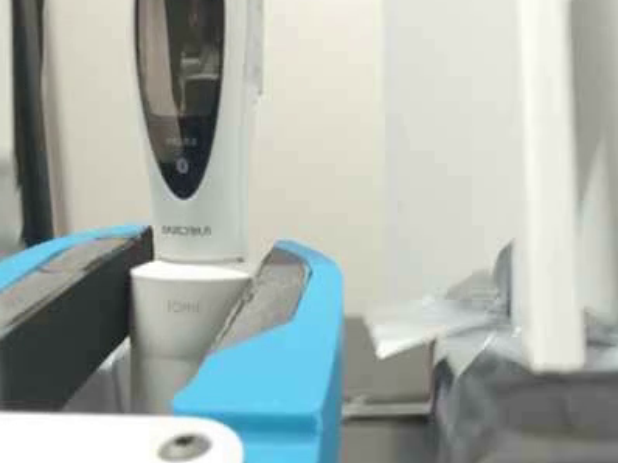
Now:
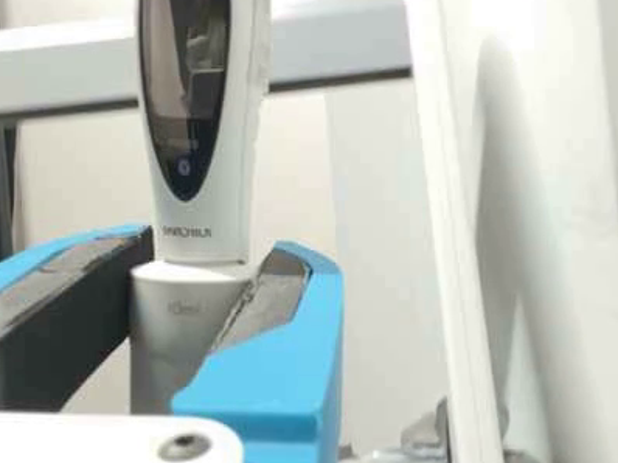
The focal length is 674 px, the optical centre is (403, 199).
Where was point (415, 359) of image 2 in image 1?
[467, 216]
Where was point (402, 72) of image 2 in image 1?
out of view
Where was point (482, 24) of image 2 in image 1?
out of view
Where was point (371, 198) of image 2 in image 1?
[429, 43]
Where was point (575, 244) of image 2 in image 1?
out of view
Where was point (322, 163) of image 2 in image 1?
[362, 35]
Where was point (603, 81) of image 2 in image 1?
out of view
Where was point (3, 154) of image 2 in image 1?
[33, 3]
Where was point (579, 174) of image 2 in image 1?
out of view
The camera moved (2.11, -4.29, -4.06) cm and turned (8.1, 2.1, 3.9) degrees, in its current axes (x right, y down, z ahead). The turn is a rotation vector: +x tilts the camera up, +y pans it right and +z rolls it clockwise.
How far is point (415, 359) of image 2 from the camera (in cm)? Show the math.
Same point in image 1: (467, 216)
Lens distortion: small
With the camera's turn undone = (467, 216) rotated by (-8.1, -2.1, -3.9) degrees = (447, 308)
Shift in y = 308 - 359 = -51 px
Pixels from centre = 308 - 199 = 109 px
Depth = (focal length × move down - pixels from centre × move ahead) / shift = (674 × (-4.29) - 109 × (-4.06)) / (-51) = (-2891.46 - (-442.54)) / (-51) = -2448.92 / (-51) = 48.0 cm
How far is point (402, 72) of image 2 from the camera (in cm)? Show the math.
Same point in image 1: out of view, so can't triangulate
Depth by eye ≈ 37.1 cm
